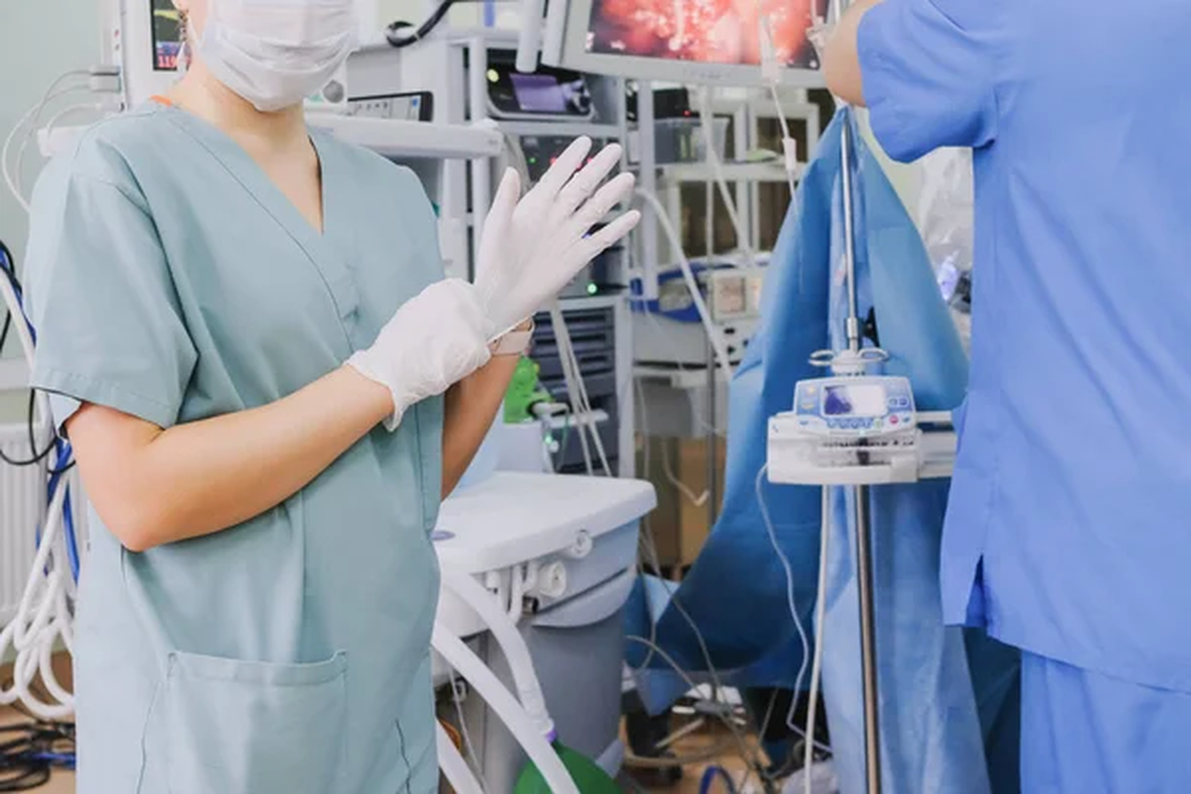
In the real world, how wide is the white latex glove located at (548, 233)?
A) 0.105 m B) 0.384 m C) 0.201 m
A)
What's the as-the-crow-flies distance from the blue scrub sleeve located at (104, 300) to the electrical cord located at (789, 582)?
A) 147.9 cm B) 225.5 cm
A)
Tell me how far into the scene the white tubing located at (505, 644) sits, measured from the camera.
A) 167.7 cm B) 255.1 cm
B)
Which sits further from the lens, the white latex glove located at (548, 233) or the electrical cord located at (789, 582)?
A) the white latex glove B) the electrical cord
B)
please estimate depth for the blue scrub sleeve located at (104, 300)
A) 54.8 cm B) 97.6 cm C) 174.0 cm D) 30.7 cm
C)
